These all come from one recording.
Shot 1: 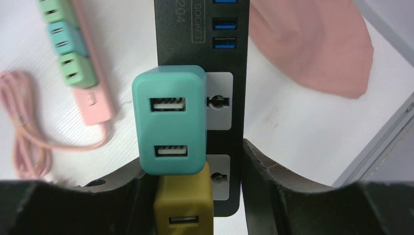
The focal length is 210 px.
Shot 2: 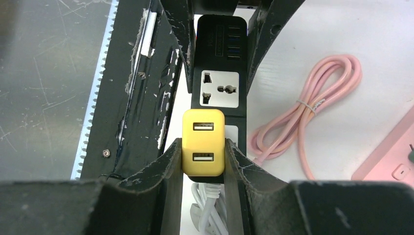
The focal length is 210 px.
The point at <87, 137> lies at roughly 315 mm from the camera.
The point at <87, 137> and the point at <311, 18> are 364 mm apart.
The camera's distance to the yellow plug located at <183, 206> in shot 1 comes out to 89 mm.
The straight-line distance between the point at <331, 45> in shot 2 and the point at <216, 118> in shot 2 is 244 mm.
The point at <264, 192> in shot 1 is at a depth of 77 mm.
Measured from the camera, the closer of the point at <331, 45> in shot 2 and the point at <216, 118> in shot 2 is the point at <216, 118> in shot 2.
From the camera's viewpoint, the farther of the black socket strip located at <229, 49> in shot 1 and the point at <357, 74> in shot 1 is the point at <357, 74> in shot 1.
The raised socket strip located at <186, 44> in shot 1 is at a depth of 110 mm.
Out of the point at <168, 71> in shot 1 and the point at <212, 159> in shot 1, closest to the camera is the point at <168, 71> in shot 1.
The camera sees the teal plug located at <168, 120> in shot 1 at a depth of 82 mm.
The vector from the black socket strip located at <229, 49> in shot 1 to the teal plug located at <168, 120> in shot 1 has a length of 54 mm.
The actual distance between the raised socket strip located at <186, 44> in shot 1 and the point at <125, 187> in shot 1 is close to 75 mm.
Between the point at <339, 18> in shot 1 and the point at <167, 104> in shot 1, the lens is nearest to the point at <167, 104> in shot 1.
